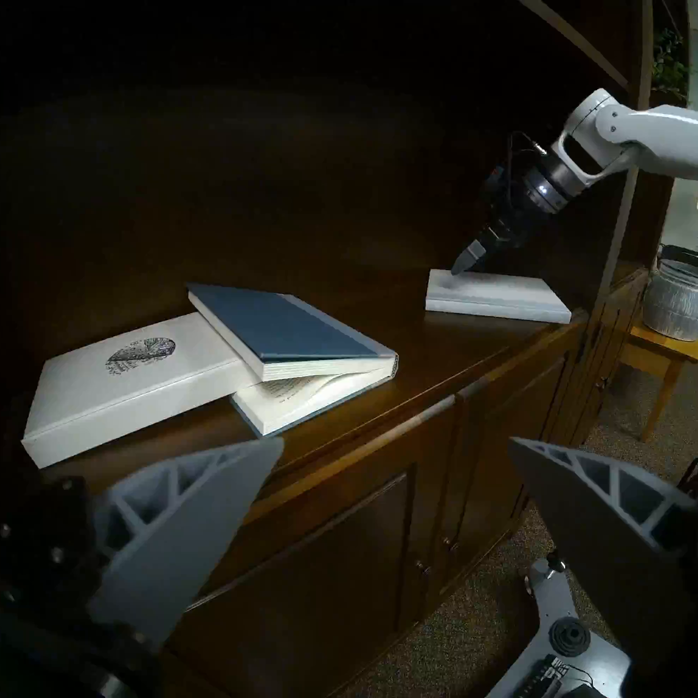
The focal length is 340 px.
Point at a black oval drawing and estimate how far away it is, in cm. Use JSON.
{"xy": [149, 350], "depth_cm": 33.6}
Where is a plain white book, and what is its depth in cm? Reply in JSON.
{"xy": [102, 391], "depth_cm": 27.4}
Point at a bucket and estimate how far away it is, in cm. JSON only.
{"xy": [680, 296], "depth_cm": 116.9}
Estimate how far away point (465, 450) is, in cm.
45.8
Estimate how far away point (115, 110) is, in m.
0.286
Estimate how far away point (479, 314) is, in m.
0.560
